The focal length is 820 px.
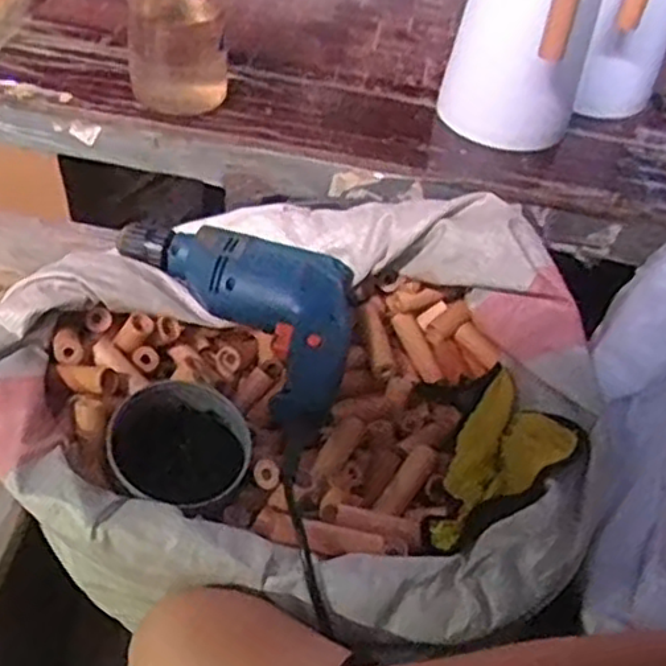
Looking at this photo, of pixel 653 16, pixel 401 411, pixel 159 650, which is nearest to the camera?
pixel 159 650

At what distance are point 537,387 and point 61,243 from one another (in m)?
0.525

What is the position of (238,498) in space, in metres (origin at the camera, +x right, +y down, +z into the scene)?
(-0.072, 0.126, 0.608)

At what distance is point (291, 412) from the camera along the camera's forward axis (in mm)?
625

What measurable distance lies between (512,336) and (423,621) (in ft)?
0.872

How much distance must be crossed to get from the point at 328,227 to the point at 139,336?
0.212 meters

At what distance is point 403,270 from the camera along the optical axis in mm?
767

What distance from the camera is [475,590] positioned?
0.548 meters

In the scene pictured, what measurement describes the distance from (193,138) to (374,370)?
11.40 inches

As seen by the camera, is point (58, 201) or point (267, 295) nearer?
point (267, 295)

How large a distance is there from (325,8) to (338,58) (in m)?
0.141

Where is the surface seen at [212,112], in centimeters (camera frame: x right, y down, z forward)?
(-11.9, -21.3, 82.2)

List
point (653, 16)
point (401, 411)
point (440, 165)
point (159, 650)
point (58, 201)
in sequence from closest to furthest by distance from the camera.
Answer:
point (159, 650) < point (401, 411) < point (440, 165) < point (653, 16) < point (58, 201)

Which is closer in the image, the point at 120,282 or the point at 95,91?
the point at 120,282

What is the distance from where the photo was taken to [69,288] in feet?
2.199

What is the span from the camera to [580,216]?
31.73 inches

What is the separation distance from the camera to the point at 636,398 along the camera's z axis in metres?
0.677

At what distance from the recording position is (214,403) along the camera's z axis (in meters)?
0.648

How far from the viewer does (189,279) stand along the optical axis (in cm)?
73.0

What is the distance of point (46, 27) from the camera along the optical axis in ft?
3.022

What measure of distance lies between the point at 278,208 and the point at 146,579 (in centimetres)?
38.1

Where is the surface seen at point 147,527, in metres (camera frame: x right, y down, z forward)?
(-0.126, 0.133, 0.541)

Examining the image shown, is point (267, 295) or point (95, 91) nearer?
point (267, 295)
